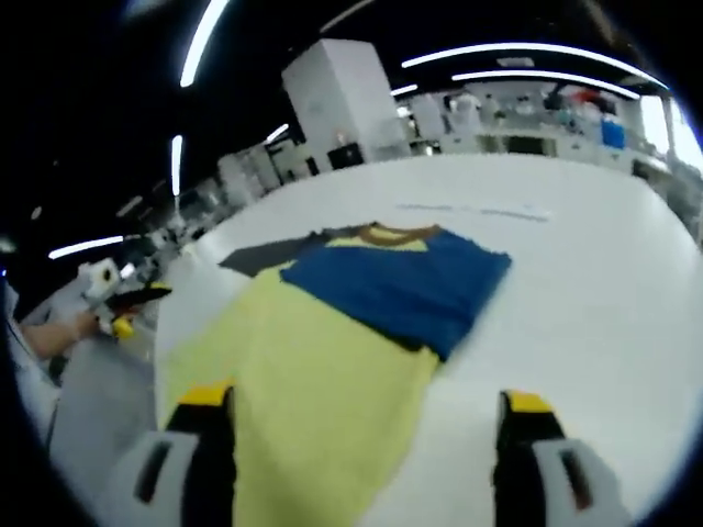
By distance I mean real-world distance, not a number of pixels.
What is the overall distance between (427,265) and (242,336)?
247 mm

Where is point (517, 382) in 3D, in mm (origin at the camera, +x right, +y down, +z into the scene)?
(110, 70, 125)

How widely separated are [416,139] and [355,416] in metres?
2.621

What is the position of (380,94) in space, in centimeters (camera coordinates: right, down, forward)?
(25.7, -260.5, 238.2)

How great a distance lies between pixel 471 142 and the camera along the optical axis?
67.13 inches

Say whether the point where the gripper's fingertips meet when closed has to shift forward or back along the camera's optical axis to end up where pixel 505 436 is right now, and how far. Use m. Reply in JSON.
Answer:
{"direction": "back", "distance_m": 0.065}

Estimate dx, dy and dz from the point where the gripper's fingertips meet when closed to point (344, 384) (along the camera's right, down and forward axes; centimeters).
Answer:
(-2.5, 2.6, 4.4)

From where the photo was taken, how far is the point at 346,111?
7.215 feet

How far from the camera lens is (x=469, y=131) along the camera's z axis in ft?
5.676

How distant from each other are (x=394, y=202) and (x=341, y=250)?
0.221m

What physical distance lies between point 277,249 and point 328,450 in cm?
42.5

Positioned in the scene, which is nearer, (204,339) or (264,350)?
(264,350)

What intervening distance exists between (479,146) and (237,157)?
5.663m

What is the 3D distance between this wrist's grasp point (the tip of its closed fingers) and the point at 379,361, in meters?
0.053

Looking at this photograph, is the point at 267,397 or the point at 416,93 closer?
the point at 267,397

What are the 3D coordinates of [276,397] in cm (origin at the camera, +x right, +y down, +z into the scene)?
(-7.6, 10.2, 17.7)

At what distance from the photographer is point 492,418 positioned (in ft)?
0.373

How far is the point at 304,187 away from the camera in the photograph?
119.0cm

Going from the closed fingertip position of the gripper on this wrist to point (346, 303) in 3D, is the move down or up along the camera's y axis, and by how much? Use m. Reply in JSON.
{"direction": "up", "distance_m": 0.034}

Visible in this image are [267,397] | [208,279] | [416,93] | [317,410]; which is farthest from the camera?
[416,93]

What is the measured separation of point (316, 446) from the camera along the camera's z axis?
0.438 ft

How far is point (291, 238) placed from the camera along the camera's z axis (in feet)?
1.666

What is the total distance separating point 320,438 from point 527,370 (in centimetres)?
16.0

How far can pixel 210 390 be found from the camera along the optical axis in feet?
0.277

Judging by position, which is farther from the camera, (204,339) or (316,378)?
(204,339)

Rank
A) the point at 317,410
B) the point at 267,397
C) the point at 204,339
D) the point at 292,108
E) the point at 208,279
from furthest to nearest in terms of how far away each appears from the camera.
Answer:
the point at 292,108 > the point at 208,279 > the point at 204,339 > the point at 267,397 > the point at 317,410

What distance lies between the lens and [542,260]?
0.205 m
